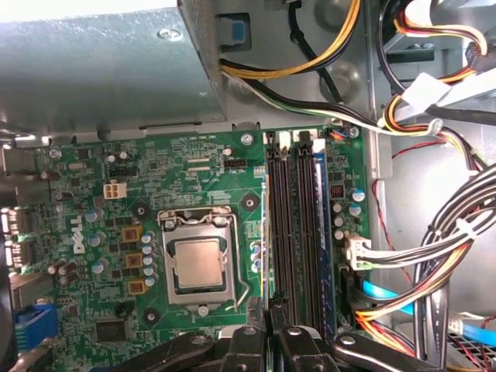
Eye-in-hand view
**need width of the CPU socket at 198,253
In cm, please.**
4.7

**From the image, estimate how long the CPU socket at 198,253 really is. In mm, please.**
68

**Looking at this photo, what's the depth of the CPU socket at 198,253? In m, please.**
0.208

